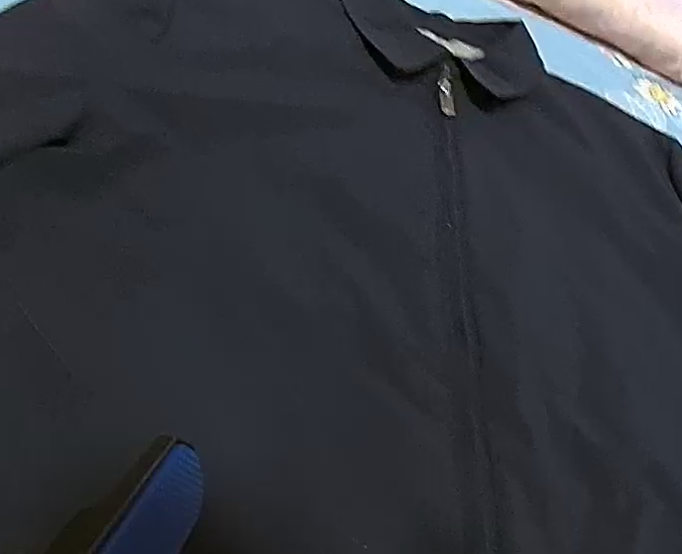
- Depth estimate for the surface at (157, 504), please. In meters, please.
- The surface at (157, 504) sits about 0.098 m away.
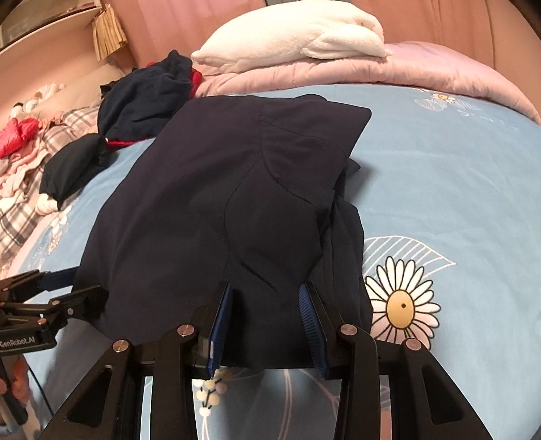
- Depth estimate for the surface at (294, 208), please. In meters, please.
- The surface at (294, 208) sits about 0.131 m away.
